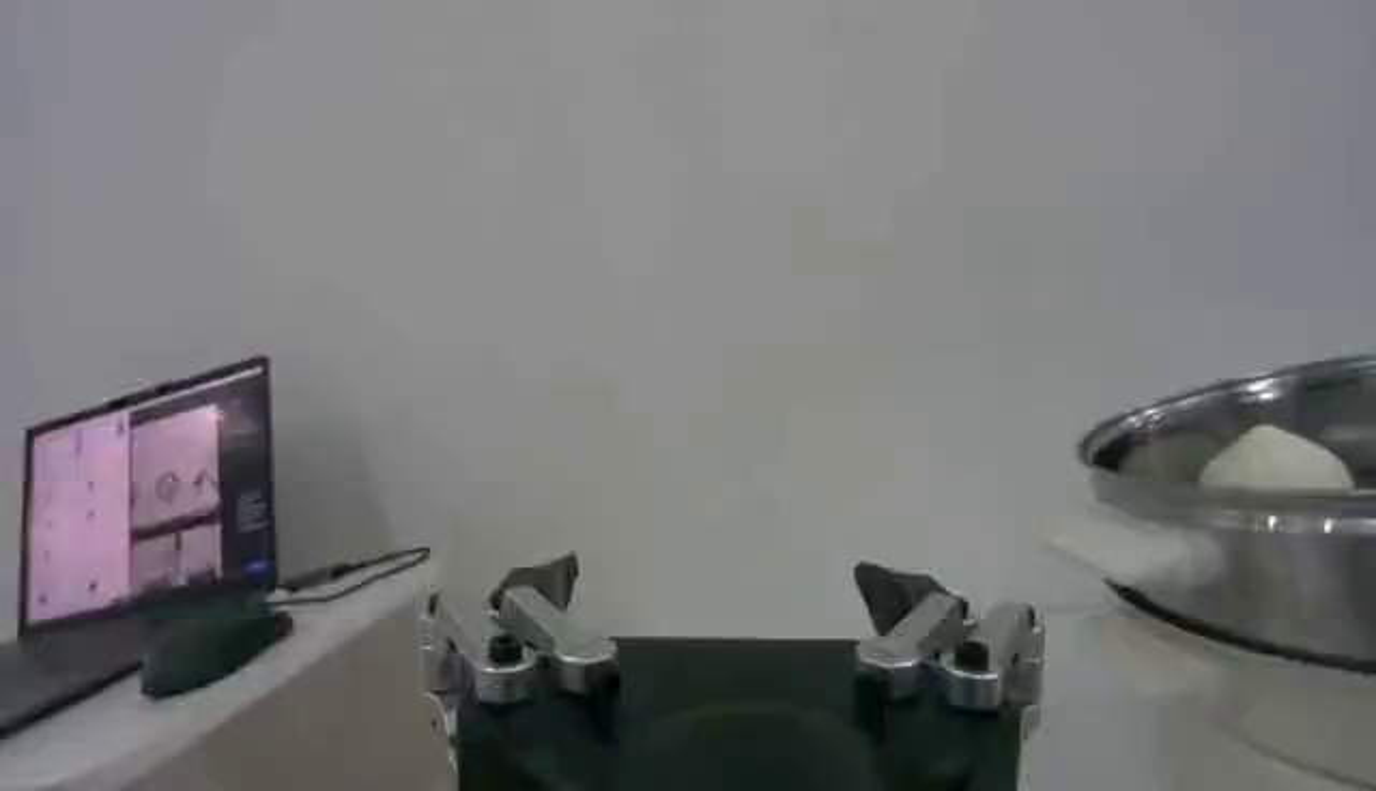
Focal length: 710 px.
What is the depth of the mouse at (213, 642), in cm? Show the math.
True size ~ 4.5 cm
Endpoints: (206, 618), (223, 676)
Size in the image = sqrt((223 - 206)**2 + (676 - 618)**2) = 60 px
Distance from the camera = focal length * true size / size in the image = 710 * 4.5 / 60 = 53.2 cm
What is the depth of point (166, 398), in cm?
79.5
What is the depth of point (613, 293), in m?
0.760
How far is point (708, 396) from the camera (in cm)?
74.8
